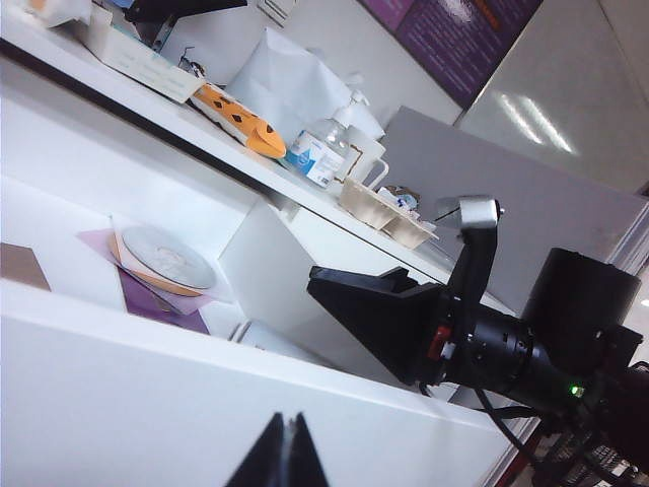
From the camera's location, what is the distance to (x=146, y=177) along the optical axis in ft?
1.682

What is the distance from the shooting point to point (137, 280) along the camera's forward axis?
1.527 ft

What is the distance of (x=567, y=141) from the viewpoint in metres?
1.820

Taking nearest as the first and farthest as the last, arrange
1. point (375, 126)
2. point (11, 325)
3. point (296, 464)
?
point (296, 464) < point (11, 325) < point (375, 126)

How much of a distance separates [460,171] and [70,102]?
0.921 meters

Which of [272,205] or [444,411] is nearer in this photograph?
[444,411]

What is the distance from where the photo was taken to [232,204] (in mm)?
576

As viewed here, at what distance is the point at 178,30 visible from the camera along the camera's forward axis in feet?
3.592

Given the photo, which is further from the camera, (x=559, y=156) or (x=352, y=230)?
(x=559, y=156)

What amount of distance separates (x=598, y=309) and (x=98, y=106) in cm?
48.2

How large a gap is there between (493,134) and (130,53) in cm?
138.9

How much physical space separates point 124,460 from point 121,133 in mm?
396

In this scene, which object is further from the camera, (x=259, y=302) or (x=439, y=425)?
(x=259, y=302)

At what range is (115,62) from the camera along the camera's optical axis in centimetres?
51.3

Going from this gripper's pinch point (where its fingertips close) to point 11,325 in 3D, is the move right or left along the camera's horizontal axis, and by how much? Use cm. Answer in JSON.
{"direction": "left", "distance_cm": 8.2}

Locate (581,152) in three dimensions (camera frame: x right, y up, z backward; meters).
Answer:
(1.010, 0.374, -1.882)

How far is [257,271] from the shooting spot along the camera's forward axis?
0.564 metres

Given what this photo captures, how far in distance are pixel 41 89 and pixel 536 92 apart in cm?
161.8

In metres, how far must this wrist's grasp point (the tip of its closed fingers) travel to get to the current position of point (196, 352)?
0.084

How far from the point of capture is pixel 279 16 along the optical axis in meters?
1.175

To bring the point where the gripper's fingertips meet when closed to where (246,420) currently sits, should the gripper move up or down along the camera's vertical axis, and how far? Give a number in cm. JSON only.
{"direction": "down", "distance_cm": 3.3}

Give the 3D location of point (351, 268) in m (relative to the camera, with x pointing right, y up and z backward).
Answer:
(0.028, -0.037, -0.714)

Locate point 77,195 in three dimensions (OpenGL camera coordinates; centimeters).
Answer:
(-27.1, 5.2, -49.0)

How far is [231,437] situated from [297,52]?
78.3 cm

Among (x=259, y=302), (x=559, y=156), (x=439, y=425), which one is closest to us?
(x=439, y=425)

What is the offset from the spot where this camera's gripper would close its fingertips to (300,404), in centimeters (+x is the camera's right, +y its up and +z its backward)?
(-0.5, -3.1, -10.4)

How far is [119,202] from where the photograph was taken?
0.512m
